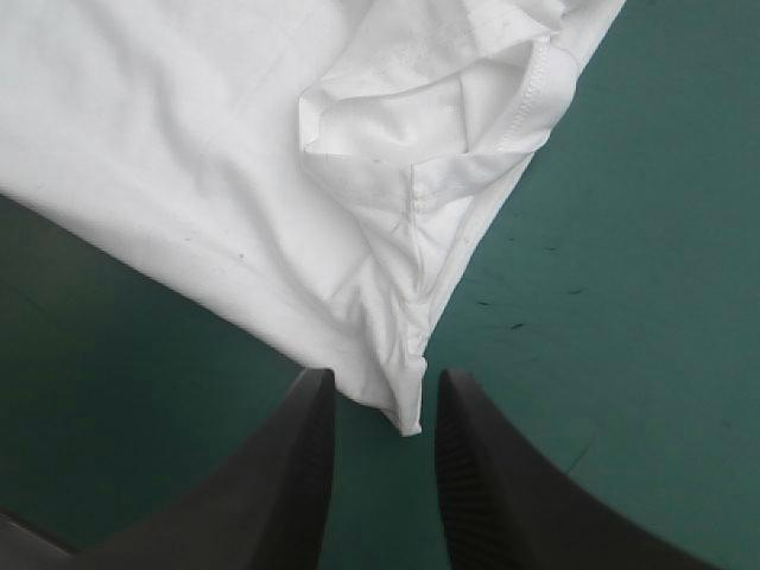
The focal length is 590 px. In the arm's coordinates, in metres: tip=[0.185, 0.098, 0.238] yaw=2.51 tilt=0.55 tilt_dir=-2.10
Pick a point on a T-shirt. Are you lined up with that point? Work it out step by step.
T-shirt: pixel (178, 143)
Spot straight below the gripper: (398, 389)
Offset right in the image ≈ -0.113 m
Offset up in the image ≈ 0.118 m
Image right, in the arm's axes = (cos(yaw), sin(yaw)) = (cos(2.51), sin(2.51)) = (-0.807, 0.590)
Image up, in the arm's axes = (-sin(yaw), cos(yaw)) = (-0.590, -0.807)
Move = offset right × image right + offset up × image up = -0.113 × (-0.807, 0.590) + 0.118 × (-0.590, -0.807) = (0.022, -0.162) m
Target = tip + move = (0.185, 0.098) + (0.022, -0.162) = (0.207, -0.064) m
Length of the move = √(0.022² + (-0.162)²) = 0.163 m
Lined up (within 0.02 m)? 0.163 ≥ 0.02, so no
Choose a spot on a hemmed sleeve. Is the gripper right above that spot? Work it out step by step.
Hemmed sleeve: pixel (475, 166)
Spot straight below the gripper: (398, 389)
Offset right in the image ≈ 0.033 m
Offset up in the image ≈ 0.100 m
Image right, in the arm's axes = (cos(yaw), sin(yaw)) = (cos(2.51), sin(2.51)) = (-0.807, 0.590)
Image up, in the arm's axes = (-sin(yaw), cos(yaw)) = (-0.590, -0.807)
Move = offset right × image right + offset up × image up = 0.033 × (-0.807, 0.590) + 0.100 × (-0.590, -0.807) = (-0.086, -0.061) m
Target = tip + move = (0.185, 0.098) + (-0.086, -0.061) = (0.099, 0.037) m
Length of the move = √((-0.086)² + (-0.061)²) = 0.105 m
Lined up (within 0.02 m)? 0.105 ≥ 0.02, so no
